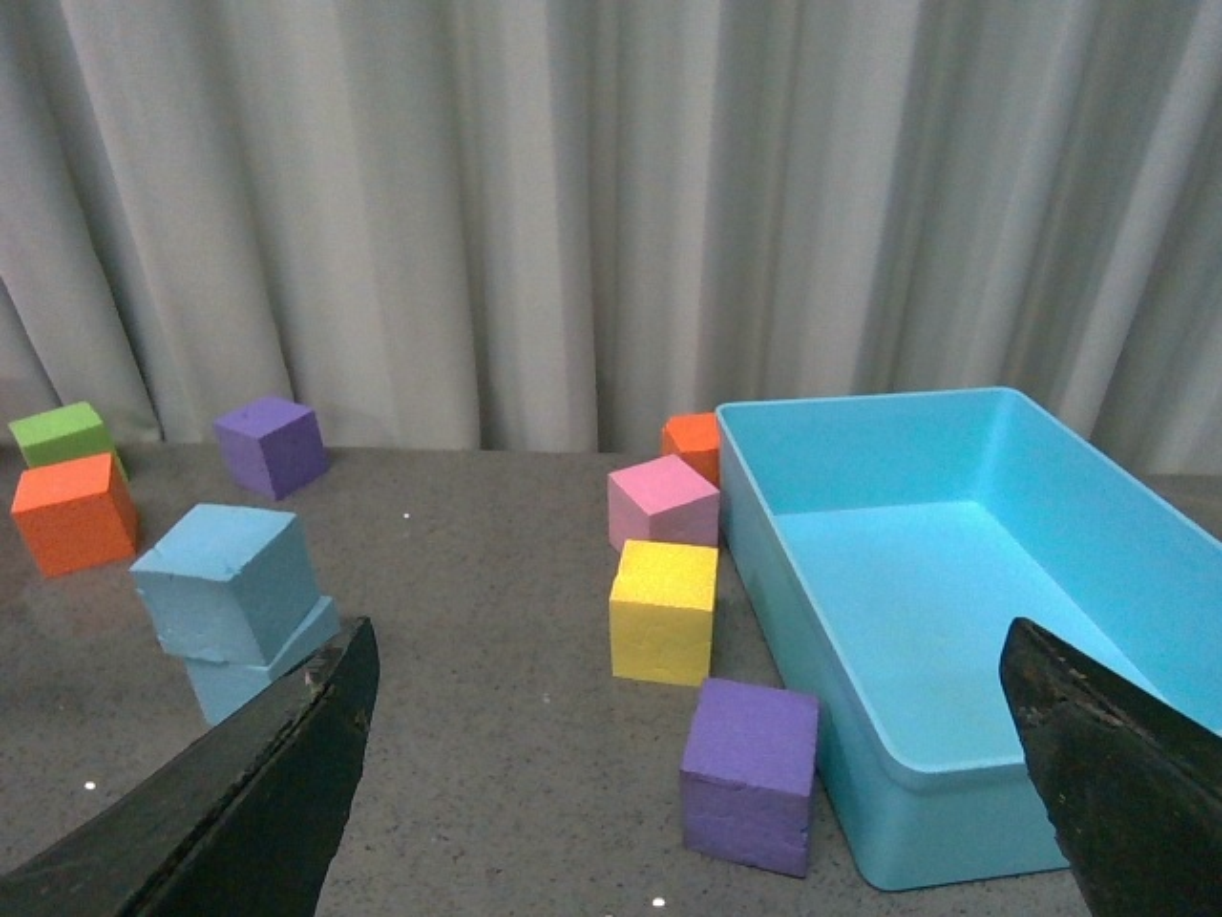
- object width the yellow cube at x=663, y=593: 59 mm
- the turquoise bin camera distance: 599 mm
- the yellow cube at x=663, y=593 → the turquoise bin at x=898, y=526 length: 260 mm
